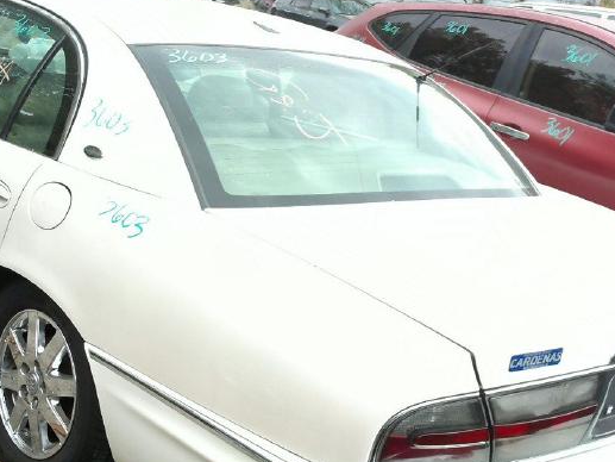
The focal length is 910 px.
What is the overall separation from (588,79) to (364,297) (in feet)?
12.1

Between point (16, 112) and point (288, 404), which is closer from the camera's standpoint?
point (288, 404)

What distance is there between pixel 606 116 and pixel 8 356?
11.9 ft

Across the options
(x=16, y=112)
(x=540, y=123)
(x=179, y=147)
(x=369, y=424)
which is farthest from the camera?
(x=540, y=123)

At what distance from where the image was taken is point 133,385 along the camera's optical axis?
2.33 meters

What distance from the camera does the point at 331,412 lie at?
1954mm

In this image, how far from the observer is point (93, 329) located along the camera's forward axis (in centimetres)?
244

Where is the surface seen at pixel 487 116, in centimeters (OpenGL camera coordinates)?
(107, 68, -556)

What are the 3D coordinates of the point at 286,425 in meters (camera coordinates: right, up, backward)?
(-0.05, -0.43, -2.02)

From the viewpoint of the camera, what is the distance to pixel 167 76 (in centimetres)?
284

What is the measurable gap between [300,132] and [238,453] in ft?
4.06

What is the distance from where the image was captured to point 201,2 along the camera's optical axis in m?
3.78

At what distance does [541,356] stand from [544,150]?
338 centimetres

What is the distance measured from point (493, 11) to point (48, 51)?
3663mm

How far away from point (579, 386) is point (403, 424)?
1.56 ft

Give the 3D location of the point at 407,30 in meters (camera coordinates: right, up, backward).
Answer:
(0.69, 1.40, -6.49)

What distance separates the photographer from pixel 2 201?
2843 mm

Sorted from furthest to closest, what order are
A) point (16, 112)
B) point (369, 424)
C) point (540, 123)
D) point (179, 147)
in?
point (540, 123)
point (16, 112)
point (179, 147)
point (369, 424)

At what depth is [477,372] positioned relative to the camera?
198 cm

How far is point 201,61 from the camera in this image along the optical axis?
9.88ft

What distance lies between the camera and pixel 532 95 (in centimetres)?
552

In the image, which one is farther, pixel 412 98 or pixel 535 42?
pixel 535 42

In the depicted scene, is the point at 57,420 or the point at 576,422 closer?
the point at 576,422
